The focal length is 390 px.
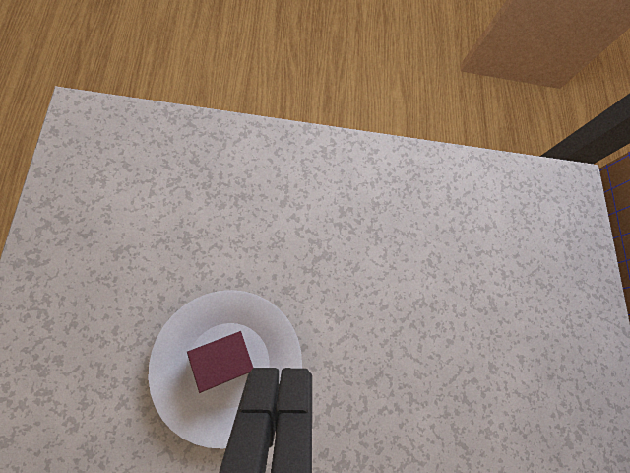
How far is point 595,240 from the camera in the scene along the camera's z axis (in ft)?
1.690

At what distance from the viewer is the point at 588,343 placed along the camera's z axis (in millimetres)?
468

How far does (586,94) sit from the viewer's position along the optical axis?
1753 millimetres

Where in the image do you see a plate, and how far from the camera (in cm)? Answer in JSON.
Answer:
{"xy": [200, 328], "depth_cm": 39.4}

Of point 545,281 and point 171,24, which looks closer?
point 545,281

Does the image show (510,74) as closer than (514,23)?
No

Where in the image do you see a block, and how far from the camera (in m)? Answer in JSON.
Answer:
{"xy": [220, 362], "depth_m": 0.348}

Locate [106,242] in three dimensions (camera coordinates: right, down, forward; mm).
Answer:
(-220, 7, 411)

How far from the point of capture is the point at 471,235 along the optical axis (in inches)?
19.17

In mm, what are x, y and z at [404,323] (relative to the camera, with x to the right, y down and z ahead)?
(100, 98, 438)

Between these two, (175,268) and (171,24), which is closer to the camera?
(175,268)

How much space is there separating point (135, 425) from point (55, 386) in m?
0.082

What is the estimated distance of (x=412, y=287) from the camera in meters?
0.453

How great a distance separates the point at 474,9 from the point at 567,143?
885 mm

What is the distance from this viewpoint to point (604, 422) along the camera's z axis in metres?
0.442

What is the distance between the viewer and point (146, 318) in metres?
0.395

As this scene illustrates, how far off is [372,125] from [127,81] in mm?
909

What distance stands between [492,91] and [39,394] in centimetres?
182.2

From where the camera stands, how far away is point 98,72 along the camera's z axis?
138.5 cm
